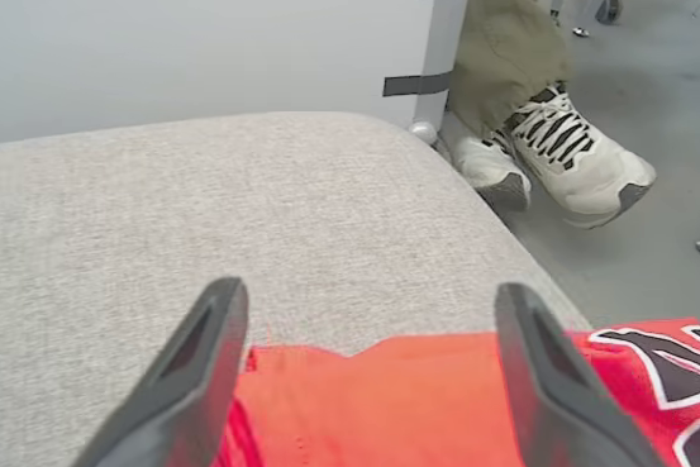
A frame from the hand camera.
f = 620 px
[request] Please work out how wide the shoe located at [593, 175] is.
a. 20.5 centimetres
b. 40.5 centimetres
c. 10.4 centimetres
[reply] c.
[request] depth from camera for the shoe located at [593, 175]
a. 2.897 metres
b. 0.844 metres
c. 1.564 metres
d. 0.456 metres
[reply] b.
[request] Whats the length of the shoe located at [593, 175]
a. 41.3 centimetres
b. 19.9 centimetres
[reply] b.
